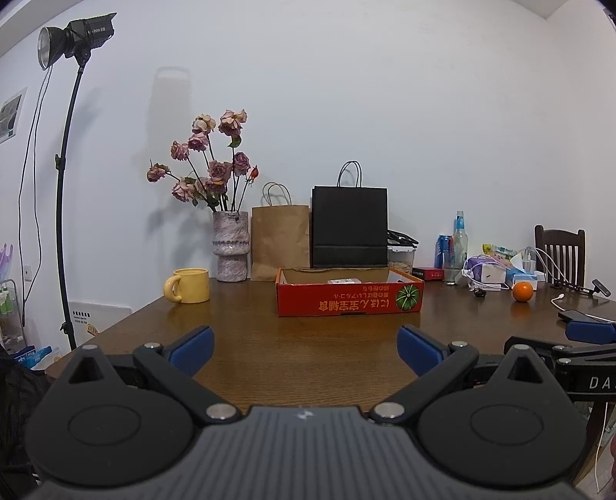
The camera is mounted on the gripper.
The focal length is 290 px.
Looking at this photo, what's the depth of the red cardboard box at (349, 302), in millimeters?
Approximately 604mm
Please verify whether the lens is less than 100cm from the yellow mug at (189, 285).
Yes
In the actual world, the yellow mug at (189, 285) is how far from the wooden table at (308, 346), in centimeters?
Approximately 37.4cm
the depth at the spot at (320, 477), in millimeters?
Approximately 40mm
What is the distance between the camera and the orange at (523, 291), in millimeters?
Approximately 631mm
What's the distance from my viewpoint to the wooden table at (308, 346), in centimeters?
Approximately 45.1cm
